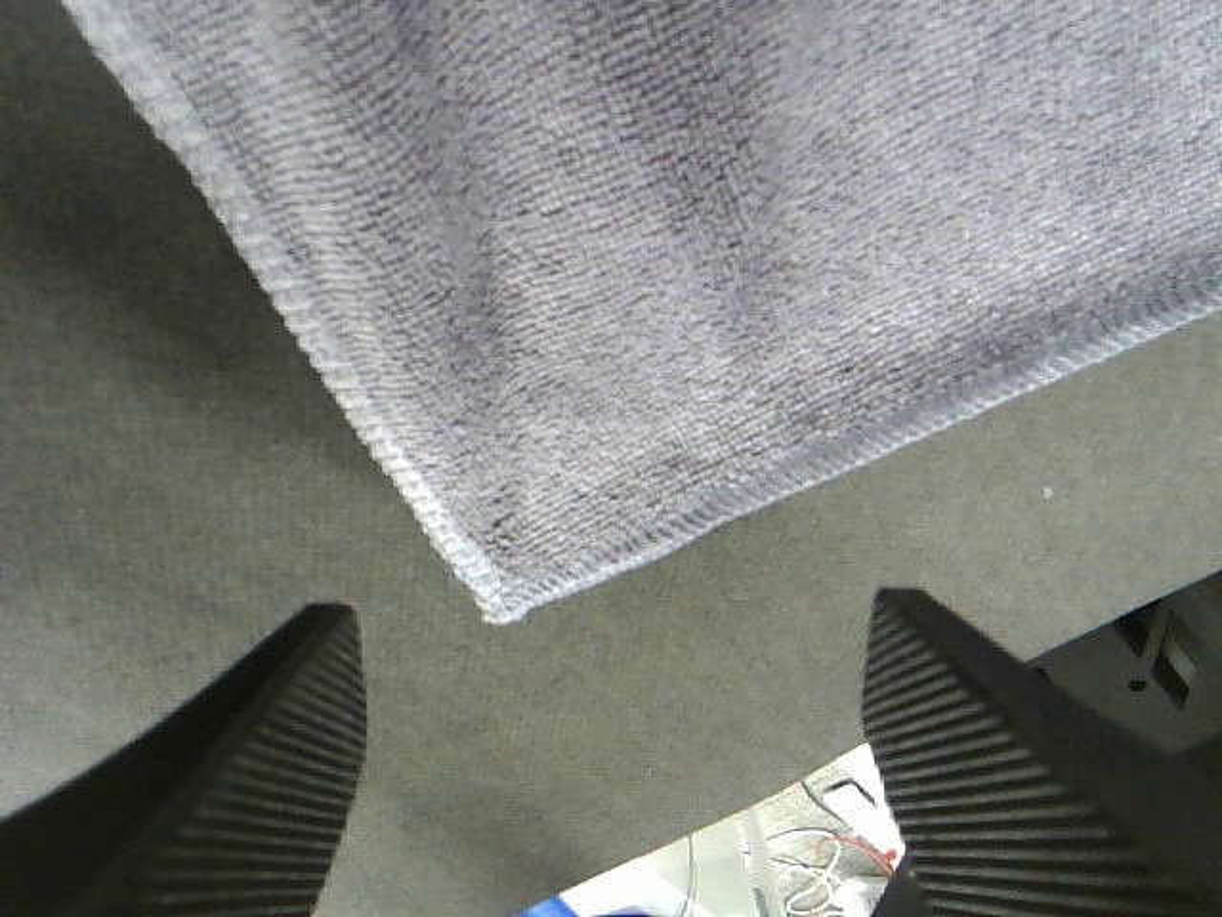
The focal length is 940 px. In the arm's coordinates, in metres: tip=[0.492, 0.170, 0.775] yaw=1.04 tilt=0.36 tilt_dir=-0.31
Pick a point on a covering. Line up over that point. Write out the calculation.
Covering: pixel (516, 430)
Where the gripper would land: (585, 448)
Gap right in the image: about -0.011 m
Gap up in the image: about 0.004 m
Image right, in the arm's axes = (cos(yaw), sin(yaw)) = (cos(1.04), sin(1.04)) = (0.506, 0.862)
Image up, in the arm's axes = (-sin(yaw), cos(yaw)) = (-0.862, 0.506)
Move = gap right * image right + gap up * image up = -0.011 * (0.506, 0.862) + 0.004 * (-0.862, 0.506) = (-0.009, -0.007) m
New position = tip + move = (0.492, 0.170) + (-0.009, -0.007) = (0.483, 0.163) m
Distance to move = sqrt((-0.009)^2 + (-0.007)^2) = 0.011 m
Lined up before the move (within 0.02 m)? 0.011 < 0.02, so yes
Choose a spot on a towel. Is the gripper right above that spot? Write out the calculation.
Towel: pixel (726, 251)
Where the gripper would land: (585, 448)
Gap right in the image: about 0.020 m
Gap up in the image: about 0.035 m
Image right, in the arm's axes = (cos(yaw), sin(yaw)) = (cos(1.04), sin(1.04)) = (0.506, 0.862)
Image up, in the arm's axes = (-sin(yaw), cos(yaw)) = (-0.862, 0.506)
Move = gap right * image right + gap up * image up = 0.020 * (0.506, 0.862) + 0.035 * (-0.862, 0.506) = (-0.020, 0.035) m
New position = tip + move = (0.492, 0.170) + (-0.020, 0.035) = (0.472, 0.205) m
Distance to move = sqrt((-0.020)^2 + 0.035^2) = 0.040 m
Lined up (within 0.02 m)? 0.040 >= 0.02, so no
